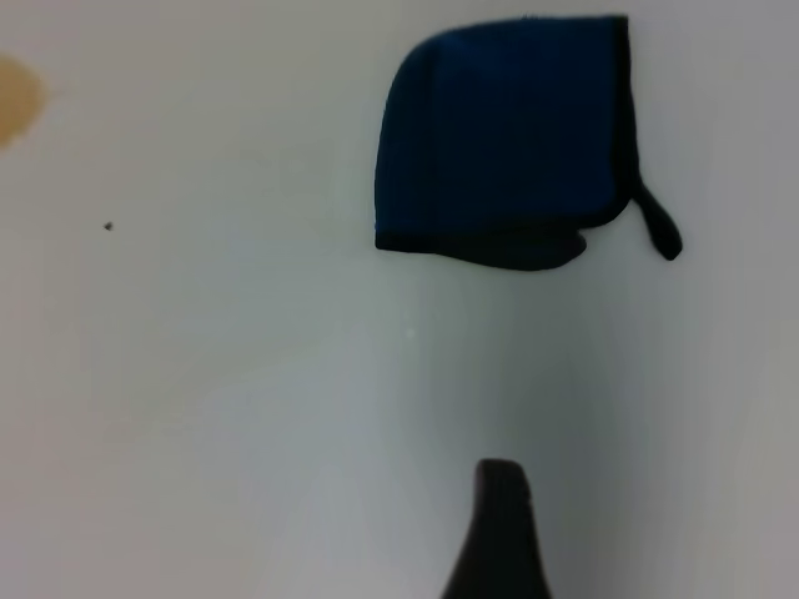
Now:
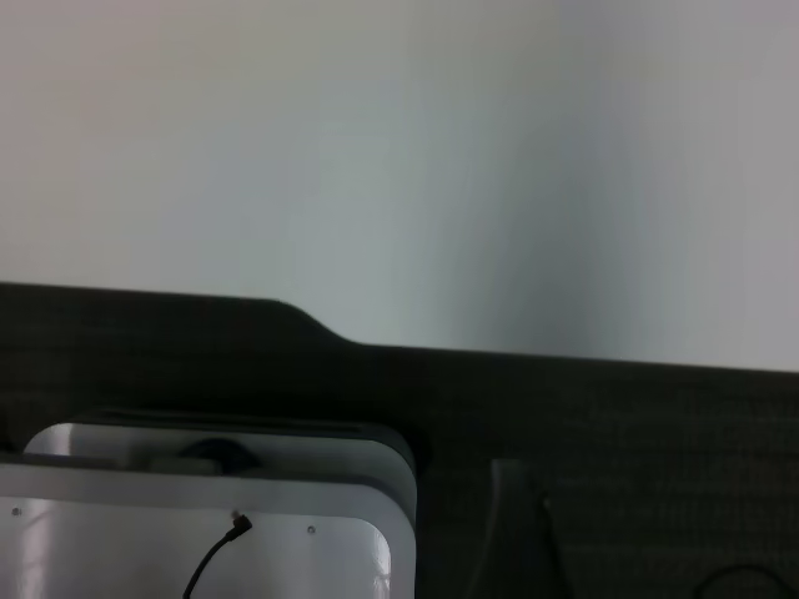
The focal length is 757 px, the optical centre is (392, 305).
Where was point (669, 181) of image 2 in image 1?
[698, 542]
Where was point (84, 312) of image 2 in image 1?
out of view
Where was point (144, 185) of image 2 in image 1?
[58, 557]
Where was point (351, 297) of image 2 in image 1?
out of view
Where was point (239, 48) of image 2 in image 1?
[180, 391]
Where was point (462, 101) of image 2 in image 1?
[444, 447]
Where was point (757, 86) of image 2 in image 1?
[791, 427]
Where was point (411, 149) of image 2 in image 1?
[384, 505]
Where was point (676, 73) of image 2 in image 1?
[693, 413]
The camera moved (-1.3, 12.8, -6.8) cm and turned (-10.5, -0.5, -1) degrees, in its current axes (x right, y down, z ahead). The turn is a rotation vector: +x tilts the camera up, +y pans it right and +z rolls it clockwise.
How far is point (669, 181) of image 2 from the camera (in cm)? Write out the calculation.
Match in image 1: (698, 542)
Lens distortion: small
Corrected for the turn = (698, 542) rotated by (10.5, 0.5, 1) degrees = (691, 402)
Parallax in y = 402 - 181 = 221 px
Pixels from centre = 402 - 305 = 97 px
Depth = (focal length · move down - pixels from centre · move ahead) / parallax = (757 · 12.8 - 97 · (-6.8)) / 221 = (9689.6 - (-659.6)) / 221 = 10349.2 / 221 = 46.8 cm
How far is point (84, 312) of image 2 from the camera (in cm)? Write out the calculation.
Match in image 1: out of view, so can't triangulate
Depth by eye ≈ 49.7 cm
